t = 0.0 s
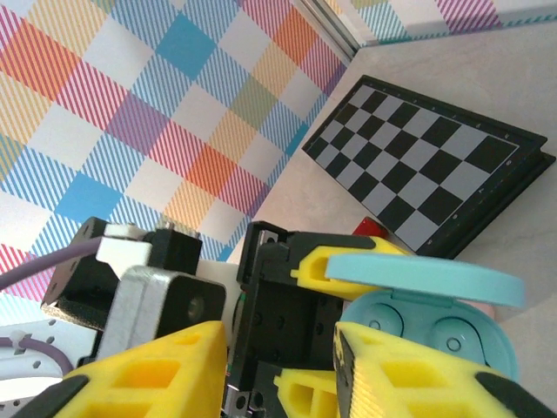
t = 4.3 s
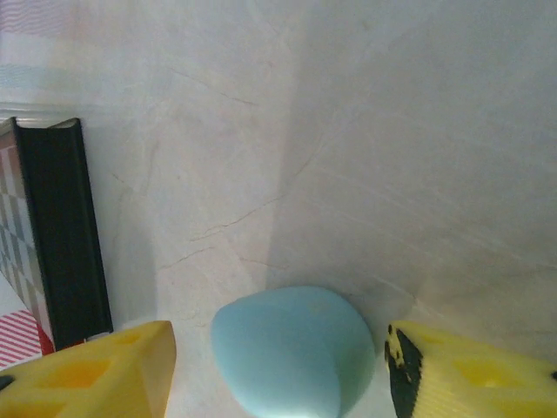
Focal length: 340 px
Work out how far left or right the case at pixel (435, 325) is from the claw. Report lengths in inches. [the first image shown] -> right by 2.2
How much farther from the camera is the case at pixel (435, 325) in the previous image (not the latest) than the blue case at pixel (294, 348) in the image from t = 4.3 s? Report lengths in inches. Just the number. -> 0.9
